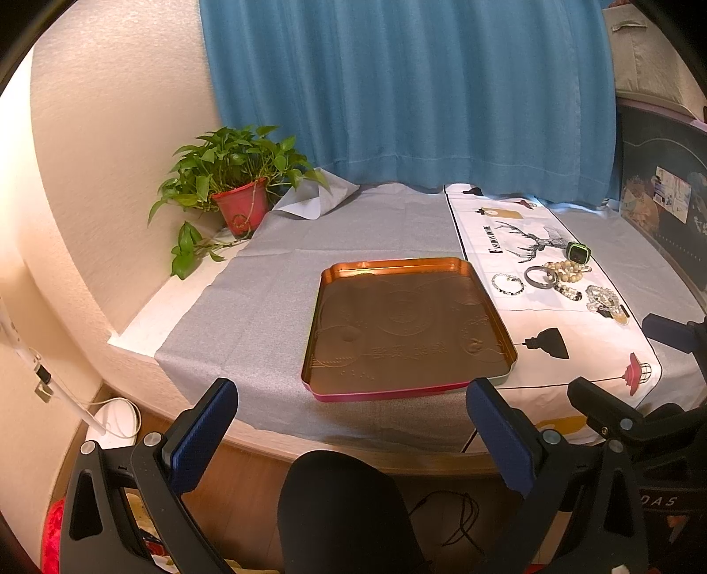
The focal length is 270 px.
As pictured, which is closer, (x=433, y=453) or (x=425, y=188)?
(x=433, y=453)

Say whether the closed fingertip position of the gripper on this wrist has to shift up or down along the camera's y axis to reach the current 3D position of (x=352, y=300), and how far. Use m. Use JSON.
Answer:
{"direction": "up", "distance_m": 0.034}

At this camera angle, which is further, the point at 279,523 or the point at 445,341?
the point at 445,341

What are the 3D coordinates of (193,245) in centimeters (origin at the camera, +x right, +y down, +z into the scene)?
(-39.3, -13.5, 58.6)

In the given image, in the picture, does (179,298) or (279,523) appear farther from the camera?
(179,298)

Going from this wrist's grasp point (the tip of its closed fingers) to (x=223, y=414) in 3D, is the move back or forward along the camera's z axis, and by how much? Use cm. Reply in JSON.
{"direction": "back", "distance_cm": 4.1}

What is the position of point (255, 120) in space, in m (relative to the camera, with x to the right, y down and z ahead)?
(-0.295, -0.550, 0.664)

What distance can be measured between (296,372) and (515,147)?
0.771 m

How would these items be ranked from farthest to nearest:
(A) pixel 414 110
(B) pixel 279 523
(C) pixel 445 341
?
(A) pixel 414 110
(C) pixel 445 341
(B) pixel 279 523

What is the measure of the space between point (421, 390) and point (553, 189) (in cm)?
73.7

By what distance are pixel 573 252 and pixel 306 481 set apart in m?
0.583

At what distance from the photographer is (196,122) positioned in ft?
1.880

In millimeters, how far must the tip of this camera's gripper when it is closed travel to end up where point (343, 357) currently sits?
201

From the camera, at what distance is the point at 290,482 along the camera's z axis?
228 millimetres

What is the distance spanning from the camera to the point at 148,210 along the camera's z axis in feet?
1.595

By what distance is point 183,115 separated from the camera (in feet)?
1.702

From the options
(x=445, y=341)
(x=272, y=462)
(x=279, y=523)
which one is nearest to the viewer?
(x=279, y=523)

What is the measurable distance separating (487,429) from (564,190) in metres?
0.840

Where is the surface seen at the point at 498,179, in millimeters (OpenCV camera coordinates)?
(417, -341, 637)

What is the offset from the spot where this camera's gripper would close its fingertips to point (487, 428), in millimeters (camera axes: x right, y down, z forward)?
(50, 13, -47)

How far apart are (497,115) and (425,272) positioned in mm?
513

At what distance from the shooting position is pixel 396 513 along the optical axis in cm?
19.3

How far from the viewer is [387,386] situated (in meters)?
0.287

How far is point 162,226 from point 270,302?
0.396 m

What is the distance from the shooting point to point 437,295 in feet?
1.289

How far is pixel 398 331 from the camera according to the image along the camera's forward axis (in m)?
0.350

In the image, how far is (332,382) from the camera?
11.89 inches
